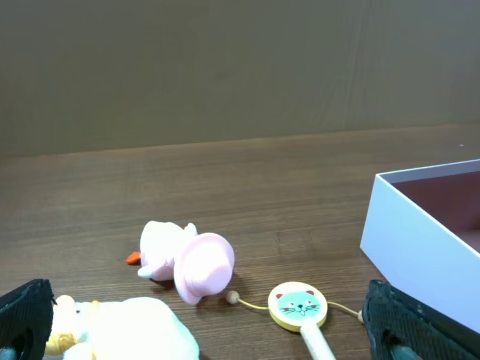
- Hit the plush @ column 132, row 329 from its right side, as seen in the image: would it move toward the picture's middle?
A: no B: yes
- A
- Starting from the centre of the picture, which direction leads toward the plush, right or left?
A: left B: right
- A
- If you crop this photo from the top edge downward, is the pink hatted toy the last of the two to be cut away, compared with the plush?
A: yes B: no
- B
